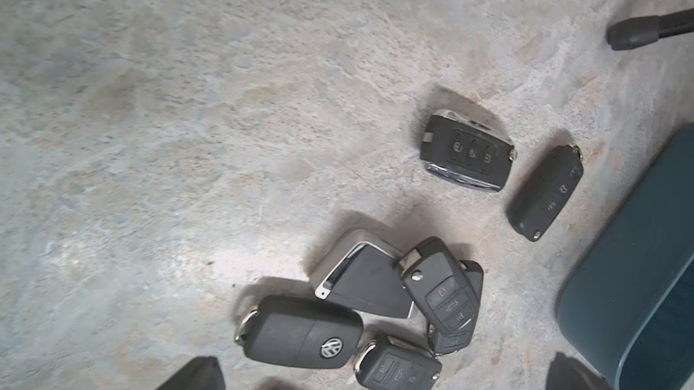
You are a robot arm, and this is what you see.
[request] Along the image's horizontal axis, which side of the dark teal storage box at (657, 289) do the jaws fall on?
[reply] left
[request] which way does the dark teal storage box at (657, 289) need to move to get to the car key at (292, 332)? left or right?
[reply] left
